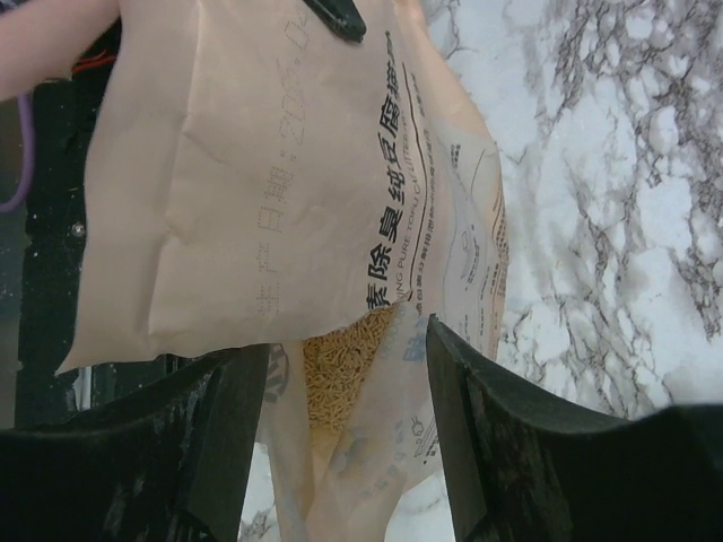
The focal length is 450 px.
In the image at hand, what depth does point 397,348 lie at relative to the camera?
0.531 feet

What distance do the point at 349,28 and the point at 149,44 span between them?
0.212ft

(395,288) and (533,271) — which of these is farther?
(533,271)

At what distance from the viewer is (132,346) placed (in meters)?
0.076

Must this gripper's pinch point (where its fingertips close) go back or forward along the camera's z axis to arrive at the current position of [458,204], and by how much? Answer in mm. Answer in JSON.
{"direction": "forward", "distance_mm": 52}

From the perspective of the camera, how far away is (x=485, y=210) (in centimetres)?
24.4

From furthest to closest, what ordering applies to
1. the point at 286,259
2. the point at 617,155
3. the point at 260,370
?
the point at 617,155
the point at 260,370
the point at 286,259

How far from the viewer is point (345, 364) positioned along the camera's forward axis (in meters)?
0.240

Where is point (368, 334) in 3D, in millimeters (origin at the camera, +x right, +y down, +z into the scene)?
(2, 33, 240)

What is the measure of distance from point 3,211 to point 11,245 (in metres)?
0.031

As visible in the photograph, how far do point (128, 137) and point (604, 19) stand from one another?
41.8 centimetres

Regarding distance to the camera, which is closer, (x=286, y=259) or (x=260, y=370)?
(x=286, y=259)

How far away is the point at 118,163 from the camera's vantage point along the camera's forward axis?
3.09 inches

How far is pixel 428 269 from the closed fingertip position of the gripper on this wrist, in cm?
4.3

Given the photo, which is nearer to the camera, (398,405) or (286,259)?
(286,259)

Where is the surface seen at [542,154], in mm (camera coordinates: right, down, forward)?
(142, -95, 352)

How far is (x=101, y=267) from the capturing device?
0.247 feet

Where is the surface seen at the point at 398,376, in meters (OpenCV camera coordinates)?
(0.013, 0.039, 0.167)

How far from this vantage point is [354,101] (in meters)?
0.131

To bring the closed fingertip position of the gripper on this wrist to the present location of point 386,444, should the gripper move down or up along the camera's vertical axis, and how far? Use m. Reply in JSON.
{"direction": "down", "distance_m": 0.048}

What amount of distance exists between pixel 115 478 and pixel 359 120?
108 millimetres

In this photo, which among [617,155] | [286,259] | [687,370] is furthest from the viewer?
[617,155]

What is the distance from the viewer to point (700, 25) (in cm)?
35.8

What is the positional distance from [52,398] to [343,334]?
0.267m

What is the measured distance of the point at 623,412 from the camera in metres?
0.321

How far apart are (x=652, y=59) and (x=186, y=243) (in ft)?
1.367

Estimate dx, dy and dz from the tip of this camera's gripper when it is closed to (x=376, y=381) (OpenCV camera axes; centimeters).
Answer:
(1.1, 2.1, 1.7)
